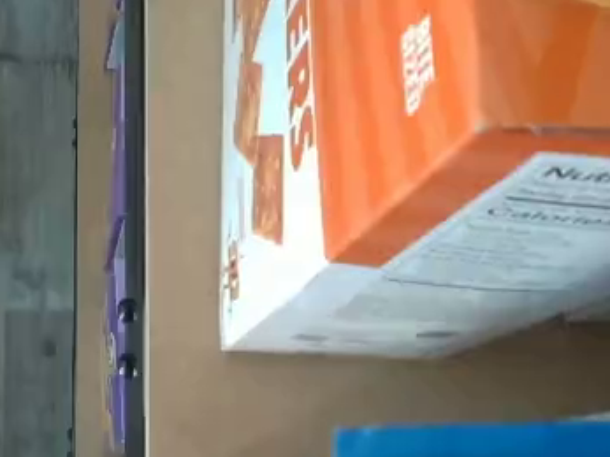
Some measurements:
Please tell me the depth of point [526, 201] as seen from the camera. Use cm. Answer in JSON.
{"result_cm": 17.1}
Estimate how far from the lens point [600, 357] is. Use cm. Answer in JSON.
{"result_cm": 36.9}
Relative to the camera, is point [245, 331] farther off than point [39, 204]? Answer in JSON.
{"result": false}
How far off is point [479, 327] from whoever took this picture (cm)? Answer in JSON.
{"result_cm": 28.6}
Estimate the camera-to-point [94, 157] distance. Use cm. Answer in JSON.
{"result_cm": 103.4}
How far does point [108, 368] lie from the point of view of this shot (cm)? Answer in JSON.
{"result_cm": 85.2}
